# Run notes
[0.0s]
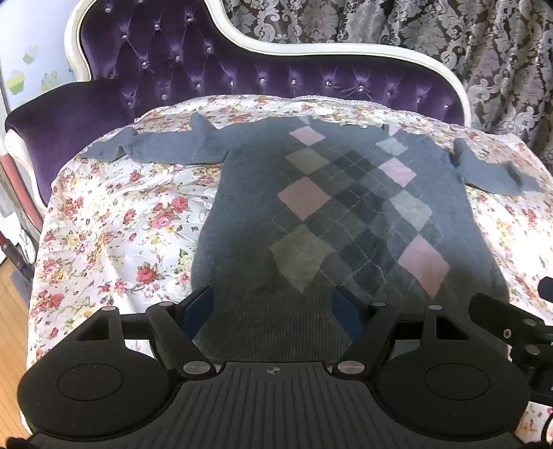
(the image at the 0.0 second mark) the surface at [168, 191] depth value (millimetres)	313
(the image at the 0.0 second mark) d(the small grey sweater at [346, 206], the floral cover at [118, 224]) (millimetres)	290
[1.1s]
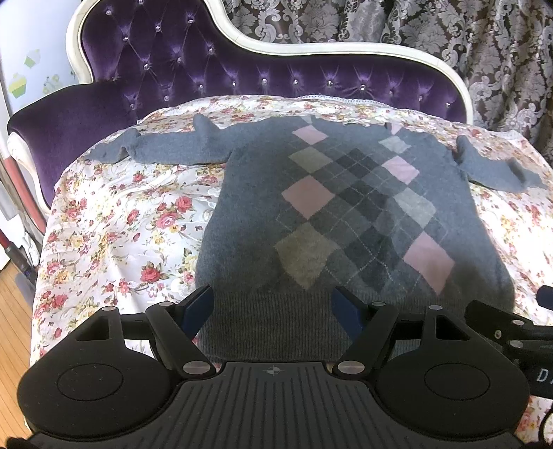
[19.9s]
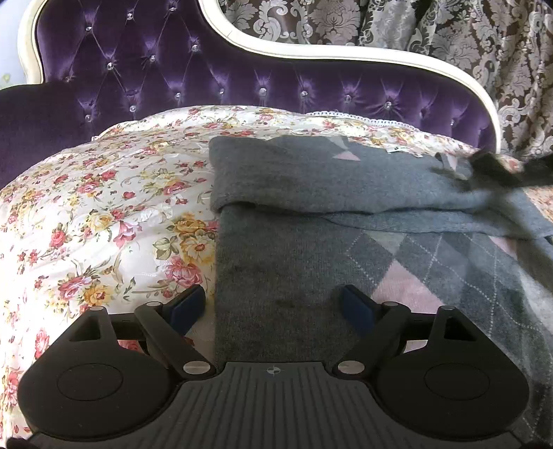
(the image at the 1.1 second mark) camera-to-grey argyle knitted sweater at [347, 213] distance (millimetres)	277
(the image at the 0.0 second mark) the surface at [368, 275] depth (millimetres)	218
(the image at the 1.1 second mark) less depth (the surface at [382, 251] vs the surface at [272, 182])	surface at [382, 251]
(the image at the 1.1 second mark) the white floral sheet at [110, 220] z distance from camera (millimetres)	325
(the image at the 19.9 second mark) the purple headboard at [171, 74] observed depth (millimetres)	461
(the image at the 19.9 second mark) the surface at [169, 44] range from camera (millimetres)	428
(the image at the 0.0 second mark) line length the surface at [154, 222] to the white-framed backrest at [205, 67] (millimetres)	574
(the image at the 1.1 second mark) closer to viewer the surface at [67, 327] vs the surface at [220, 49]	surface at [67, 327]
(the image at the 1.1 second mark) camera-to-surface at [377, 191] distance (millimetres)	312
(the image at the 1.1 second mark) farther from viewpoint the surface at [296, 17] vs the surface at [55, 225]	surface at [296, 17]
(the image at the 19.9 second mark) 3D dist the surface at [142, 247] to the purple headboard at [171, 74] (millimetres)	474
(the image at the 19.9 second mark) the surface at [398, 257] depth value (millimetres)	159
